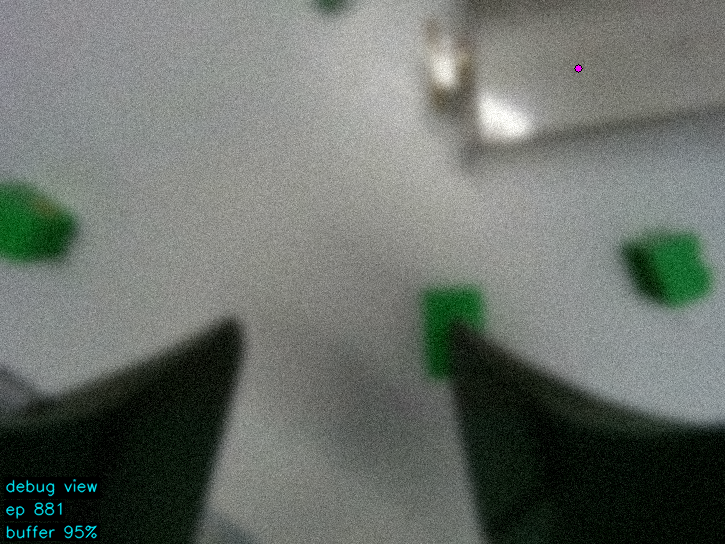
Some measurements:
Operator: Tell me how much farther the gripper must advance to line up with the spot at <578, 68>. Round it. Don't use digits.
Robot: fifteen centimetres
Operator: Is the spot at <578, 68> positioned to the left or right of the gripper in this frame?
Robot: right
